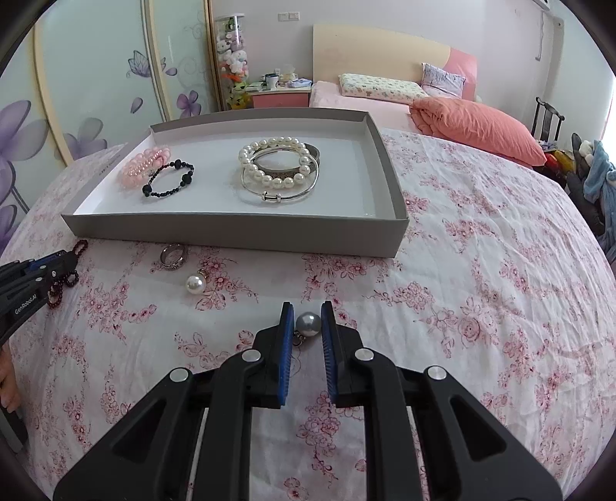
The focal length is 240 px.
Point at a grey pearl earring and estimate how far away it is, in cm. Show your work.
Pixel: (308, 323)
Edge pixels: (308, 311), (308, 336)
Size in pixels = 336 - 311 = 25 px
Real size: about 1.3 cm
Depth = focal length * real size / size in pixels = 240 * 1.3 / 25 = 12.5 cm
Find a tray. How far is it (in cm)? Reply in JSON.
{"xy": [239, 233], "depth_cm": 14.3}
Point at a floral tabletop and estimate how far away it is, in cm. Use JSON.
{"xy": [481, 308], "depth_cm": 12.5}
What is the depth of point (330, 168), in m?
0.220
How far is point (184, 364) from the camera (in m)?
0.107
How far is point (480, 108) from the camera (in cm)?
78.3
